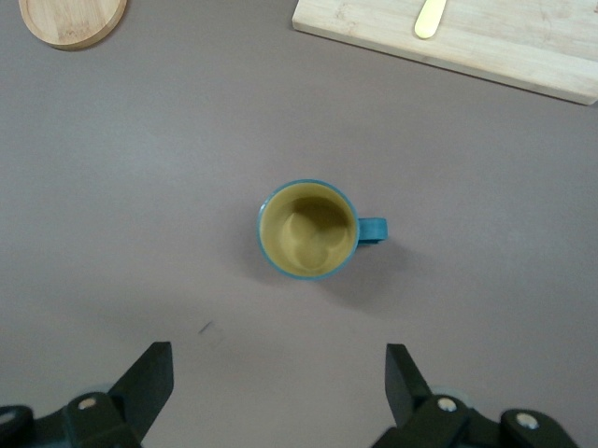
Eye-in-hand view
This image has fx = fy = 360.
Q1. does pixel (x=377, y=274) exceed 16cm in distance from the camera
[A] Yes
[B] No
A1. A

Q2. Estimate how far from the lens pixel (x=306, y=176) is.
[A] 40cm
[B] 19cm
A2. A

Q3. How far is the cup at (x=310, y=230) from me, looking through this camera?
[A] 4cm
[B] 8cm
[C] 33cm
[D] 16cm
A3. C

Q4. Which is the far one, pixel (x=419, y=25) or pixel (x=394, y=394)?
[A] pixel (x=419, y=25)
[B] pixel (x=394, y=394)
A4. A

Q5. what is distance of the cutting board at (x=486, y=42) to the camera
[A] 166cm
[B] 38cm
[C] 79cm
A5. B

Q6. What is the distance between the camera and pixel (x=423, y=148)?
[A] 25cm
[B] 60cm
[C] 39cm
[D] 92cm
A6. C

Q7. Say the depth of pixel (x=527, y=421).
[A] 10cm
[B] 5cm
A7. A

